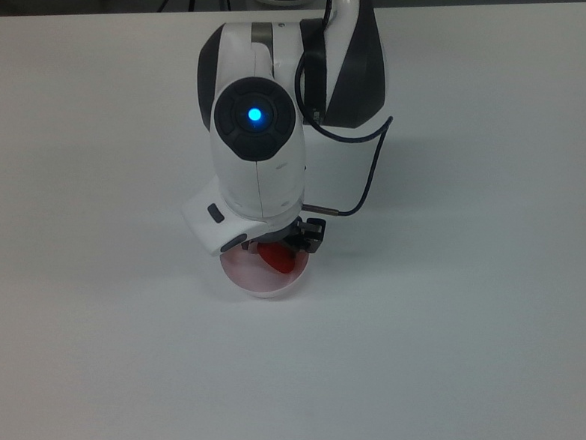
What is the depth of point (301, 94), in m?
0.624
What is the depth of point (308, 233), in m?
0.807
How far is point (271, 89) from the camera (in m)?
0.563
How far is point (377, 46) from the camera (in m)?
0.630
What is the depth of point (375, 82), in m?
0.629
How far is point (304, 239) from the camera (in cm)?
84.8
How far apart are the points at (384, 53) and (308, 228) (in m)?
0.240
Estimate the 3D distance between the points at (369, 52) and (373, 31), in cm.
2.6
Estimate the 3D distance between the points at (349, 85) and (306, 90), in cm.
4.1
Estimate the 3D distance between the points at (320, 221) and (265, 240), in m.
0.081
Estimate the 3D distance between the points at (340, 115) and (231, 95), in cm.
12.7
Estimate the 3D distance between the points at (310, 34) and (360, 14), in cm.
5.2
